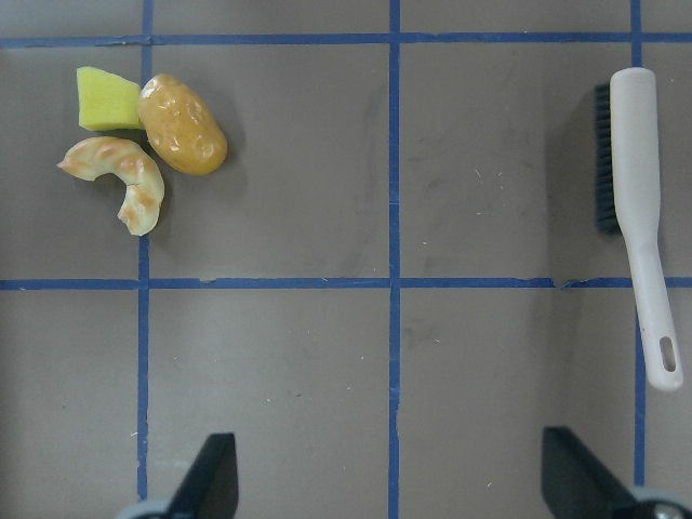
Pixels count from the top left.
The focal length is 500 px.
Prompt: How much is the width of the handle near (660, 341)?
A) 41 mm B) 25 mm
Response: B)

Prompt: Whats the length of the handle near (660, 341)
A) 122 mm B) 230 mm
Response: A)

